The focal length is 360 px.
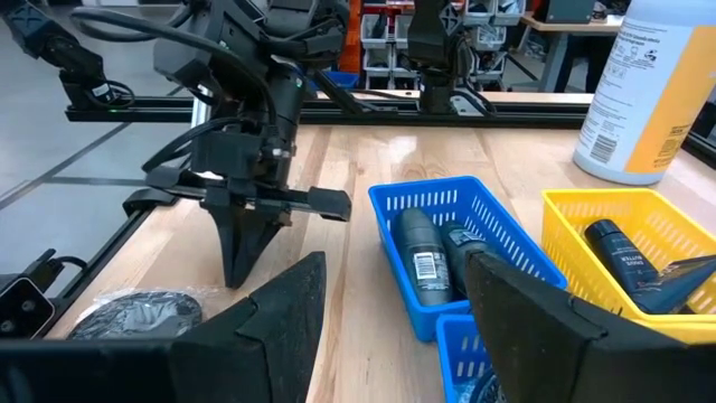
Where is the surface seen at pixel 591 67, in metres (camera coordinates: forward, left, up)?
(2.417, -1.548, 0.908)

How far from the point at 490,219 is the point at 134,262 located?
34.0cm

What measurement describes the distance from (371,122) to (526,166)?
25.0cm

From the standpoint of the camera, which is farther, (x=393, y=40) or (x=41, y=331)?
(x=393, y=40)

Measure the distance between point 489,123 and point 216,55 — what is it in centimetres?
46.5

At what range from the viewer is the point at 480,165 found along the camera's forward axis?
503 mm

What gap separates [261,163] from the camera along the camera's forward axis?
289 mm

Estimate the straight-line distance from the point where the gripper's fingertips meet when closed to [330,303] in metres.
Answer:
0.213

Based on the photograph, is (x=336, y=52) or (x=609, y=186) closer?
(x=336, y=52)

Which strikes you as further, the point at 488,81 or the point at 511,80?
the point at 511,80

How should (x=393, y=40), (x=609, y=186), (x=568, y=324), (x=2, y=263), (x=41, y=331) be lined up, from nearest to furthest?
1. (x=568, y=324)
2. (x=41, y=331)
3. (x=609, y=186)
4. (x=2, y=263)
5. (x=393, y=40)

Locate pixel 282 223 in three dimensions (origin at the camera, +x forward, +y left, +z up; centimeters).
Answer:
(33.0, 7.1, -1.8)

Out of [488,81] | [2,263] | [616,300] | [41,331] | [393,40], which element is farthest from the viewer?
[488,81]

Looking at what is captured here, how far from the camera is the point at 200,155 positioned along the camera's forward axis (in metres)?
0.281

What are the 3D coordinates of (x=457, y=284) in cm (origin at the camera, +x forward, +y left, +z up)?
(29.6, -7.8, -6.7)

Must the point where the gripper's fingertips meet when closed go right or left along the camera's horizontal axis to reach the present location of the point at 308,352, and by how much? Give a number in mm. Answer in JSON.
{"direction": "left", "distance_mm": 23}

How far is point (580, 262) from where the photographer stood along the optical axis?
28.8cm

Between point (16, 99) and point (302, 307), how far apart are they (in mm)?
3904

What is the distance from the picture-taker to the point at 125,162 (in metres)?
2.022

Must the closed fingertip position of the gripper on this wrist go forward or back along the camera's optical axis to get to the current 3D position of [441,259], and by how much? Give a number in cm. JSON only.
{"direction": "forward", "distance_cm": 19.4}

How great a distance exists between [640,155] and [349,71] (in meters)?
2.180

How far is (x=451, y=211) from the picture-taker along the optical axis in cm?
37.4

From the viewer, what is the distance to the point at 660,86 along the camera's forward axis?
0.391m

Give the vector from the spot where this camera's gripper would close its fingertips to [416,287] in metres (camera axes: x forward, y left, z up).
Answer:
(0.179, -0.034, -0.048)

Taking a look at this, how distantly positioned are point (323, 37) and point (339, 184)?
18.9 centimetres

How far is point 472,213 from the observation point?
14.24 inches

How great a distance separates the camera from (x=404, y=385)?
251 mm
